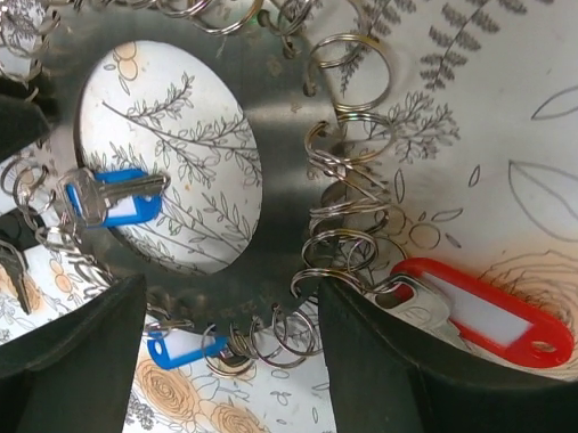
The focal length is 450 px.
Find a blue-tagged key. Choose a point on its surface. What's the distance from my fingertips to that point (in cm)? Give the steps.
Where the fingertips would meet: at (229, 283), depth ≈ 14.9 cm
Blue-tagged key: at (105, 198), depth ≈ 17.8 cm
Forward = object depth - fingertip depth = 17.8 - 14.9 = 2.9 cm
Right of the fingertips ≈ -5.0 cm
Down from the fingertips ≈ -3.0 cm
Straight-line distance = √(forward² + right² + down²) = √(2.9² + (-5.0)² + (-3.0)²) = 6.5 cm
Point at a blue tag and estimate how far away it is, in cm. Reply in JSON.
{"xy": [133, 210], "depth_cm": 17.7}
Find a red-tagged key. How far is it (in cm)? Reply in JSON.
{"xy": [511, 328], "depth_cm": 12.3}
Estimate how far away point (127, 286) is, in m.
0.129
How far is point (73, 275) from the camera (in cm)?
22.9
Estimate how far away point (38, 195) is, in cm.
21.5
